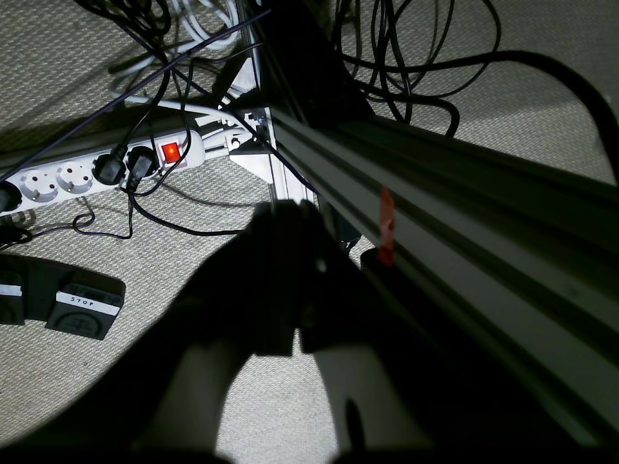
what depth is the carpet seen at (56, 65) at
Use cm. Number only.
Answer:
43.7
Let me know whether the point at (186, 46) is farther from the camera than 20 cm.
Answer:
Yes
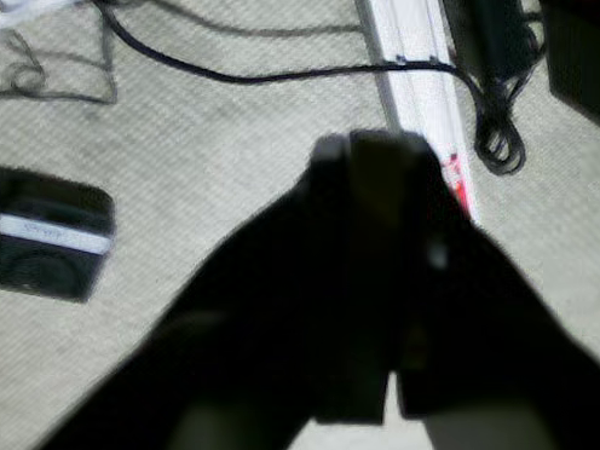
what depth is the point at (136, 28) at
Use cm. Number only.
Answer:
59.6
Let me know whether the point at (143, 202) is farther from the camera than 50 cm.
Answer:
Yes
